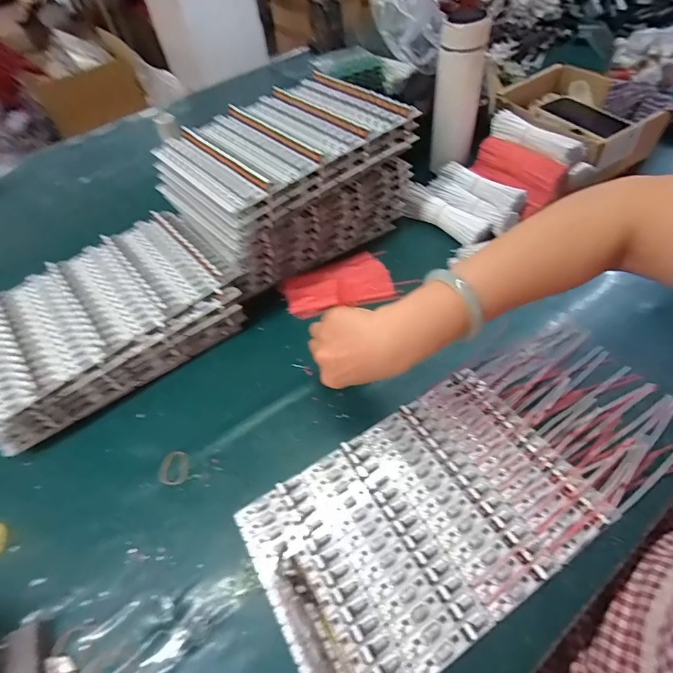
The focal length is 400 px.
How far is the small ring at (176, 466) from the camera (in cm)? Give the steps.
Endpoints: (174, 450), (174, 486)
True size ≈ 3.7 cm
Size in pixels = 486 − 450 = 36 px
Depth = focal length × true size ÷ size in pixels = 400 × 3.7 ÷ 36 = 41.1 cm
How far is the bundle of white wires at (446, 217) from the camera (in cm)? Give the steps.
Endpoints: (404, 195), (488, 237)
True size ≈ 14.1 cm
Size in pixels = √((488 − 404)² + (237 − 195)²) = 94 px
Depth = focal length × true size ÷ size in pixels = 400 × 14.1 ÷ 94 = 60.0 cm
